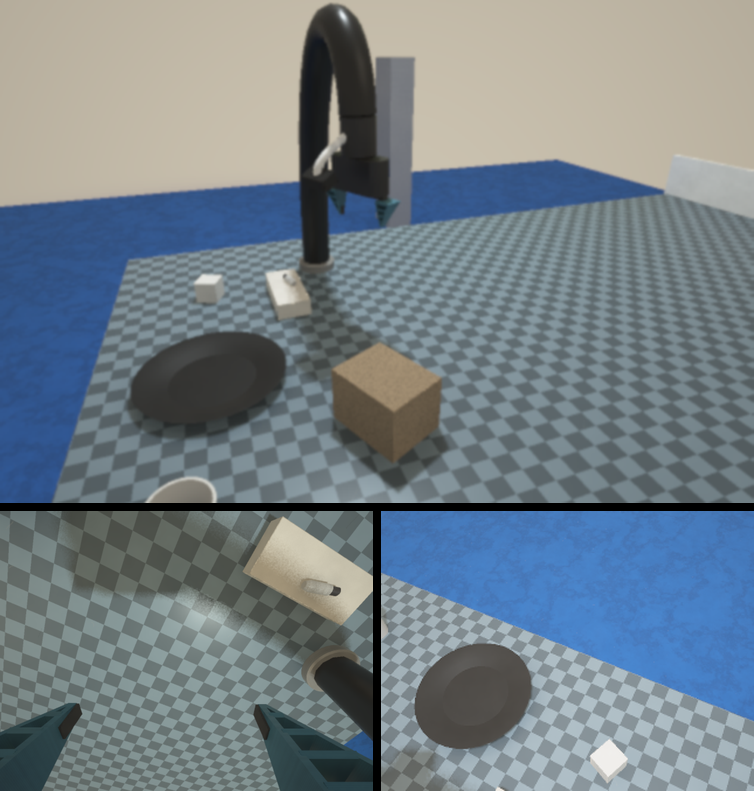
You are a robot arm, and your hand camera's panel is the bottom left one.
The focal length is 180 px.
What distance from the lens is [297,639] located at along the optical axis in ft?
1.040

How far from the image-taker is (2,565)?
0.868ft

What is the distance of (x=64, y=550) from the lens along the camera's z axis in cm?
25.5

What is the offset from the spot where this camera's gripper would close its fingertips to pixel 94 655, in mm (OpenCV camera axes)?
(-157, -26, 226)

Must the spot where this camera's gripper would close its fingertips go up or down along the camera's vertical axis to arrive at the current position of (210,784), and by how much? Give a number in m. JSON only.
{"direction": "down", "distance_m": 0.350}

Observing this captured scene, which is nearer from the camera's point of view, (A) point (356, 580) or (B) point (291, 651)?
(A) point (356, 580)

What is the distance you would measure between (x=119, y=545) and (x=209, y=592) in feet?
0.465

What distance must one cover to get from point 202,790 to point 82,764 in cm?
34.4

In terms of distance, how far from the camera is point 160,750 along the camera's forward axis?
1.493 feet

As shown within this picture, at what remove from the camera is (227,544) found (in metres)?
0.252

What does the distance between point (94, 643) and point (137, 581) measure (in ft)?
0.442

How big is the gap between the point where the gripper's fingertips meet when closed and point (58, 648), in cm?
30.9

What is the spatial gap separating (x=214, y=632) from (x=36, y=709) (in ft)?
1.344

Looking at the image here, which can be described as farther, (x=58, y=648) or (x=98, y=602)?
(x=58, y=648)

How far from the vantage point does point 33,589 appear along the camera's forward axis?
0.917ft

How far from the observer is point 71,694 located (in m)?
0.373

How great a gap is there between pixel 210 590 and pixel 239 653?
124 millimetres

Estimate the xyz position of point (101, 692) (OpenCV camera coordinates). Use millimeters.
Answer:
(-173, 84, 371)

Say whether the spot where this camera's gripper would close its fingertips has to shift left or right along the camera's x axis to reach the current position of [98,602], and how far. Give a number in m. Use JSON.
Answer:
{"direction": "left", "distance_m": 0.127}

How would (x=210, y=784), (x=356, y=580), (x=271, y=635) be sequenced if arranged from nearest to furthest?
(x=356, y=580), (x=271, y=635), (x=210, y=784)

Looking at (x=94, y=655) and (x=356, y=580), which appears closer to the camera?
(x=356, y=580)

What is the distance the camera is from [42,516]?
0.238 meters

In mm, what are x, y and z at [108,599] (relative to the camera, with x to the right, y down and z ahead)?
(-122, -81, 286)

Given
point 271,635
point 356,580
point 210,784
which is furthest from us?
point 210,784

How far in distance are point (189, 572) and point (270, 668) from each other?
0.227 m

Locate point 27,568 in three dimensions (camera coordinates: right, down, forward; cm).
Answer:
(-23.1, -12.0, 26.6)

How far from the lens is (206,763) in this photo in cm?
47.9
